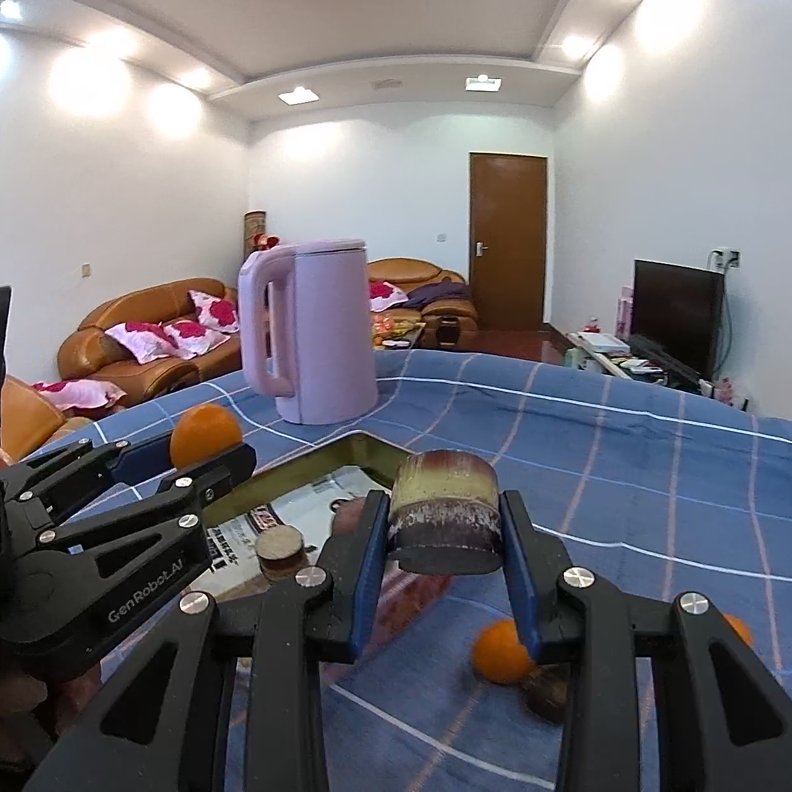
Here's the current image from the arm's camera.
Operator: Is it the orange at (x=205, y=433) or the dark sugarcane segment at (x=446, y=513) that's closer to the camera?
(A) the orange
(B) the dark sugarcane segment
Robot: B
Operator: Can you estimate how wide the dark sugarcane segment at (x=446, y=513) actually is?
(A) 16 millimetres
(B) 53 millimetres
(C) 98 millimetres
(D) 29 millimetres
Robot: D
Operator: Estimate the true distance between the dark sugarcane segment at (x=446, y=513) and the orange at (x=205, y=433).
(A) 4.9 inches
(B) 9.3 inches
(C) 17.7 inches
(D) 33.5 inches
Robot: A
